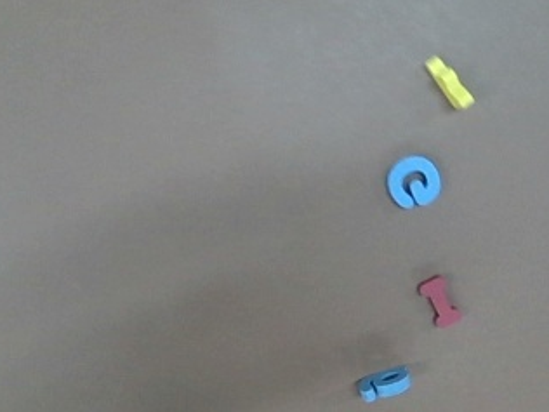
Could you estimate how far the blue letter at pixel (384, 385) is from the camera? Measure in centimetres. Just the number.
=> 42.4
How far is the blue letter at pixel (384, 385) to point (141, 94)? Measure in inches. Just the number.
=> 9.4
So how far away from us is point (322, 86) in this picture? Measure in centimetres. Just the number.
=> 41.7
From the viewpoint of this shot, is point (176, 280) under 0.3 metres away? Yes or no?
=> no
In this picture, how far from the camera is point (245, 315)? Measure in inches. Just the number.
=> 17.3
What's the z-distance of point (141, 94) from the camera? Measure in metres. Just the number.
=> 0.422
